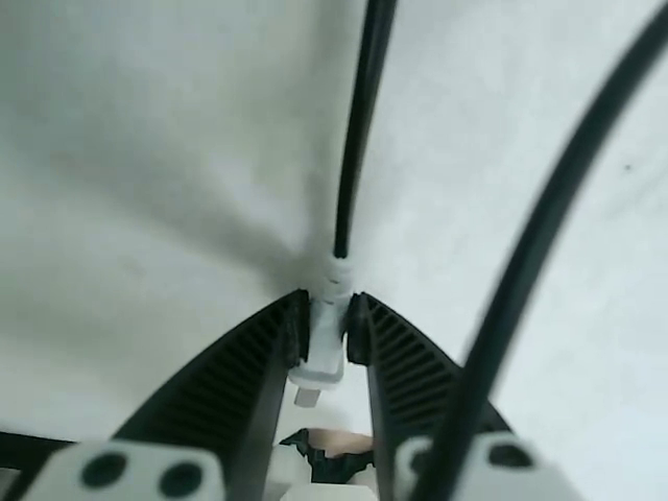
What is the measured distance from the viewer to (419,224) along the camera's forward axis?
0.113 meters

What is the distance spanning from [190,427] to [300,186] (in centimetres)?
5.4

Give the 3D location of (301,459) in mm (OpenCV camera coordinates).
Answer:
(-11, 92, 203)

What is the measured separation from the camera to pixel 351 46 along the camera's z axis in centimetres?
8.3

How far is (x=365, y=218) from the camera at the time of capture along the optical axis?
0.112m

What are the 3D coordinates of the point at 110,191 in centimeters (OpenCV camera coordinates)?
(-5.0, -1.2, 11.0)

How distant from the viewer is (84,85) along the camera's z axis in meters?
0.091

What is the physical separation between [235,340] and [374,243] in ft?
0.133

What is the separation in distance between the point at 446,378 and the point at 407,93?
0.057m

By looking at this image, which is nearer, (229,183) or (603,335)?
(229,183)

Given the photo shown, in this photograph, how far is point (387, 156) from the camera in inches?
3.90

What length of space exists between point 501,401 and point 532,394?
0.011 meters

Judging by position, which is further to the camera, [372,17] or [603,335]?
[603,335]

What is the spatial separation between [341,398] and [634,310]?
0.327 ft

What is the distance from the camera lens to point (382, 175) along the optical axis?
103mm

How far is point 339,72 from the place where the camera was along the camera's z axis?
87 millimetres

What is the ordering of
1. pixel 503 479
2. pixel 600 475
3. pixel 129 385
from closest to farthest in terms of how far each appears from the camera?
pixel 503 479, pixel 129 385, pixel 600 475

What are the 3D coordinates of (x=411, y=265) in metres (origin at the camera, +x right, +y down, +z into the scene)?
(0.022, 0.006, 0.123)

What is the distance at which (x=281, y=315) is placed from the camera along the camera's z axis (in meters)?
0.118

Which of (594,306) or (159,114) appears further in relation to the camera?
(594,306)

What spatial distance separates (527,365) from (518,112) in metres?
0.095

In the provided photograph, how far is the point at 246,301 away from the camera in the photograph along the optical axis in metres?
0.138

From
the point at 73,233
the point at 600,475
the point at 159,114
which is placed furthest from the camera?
the point at 600,475
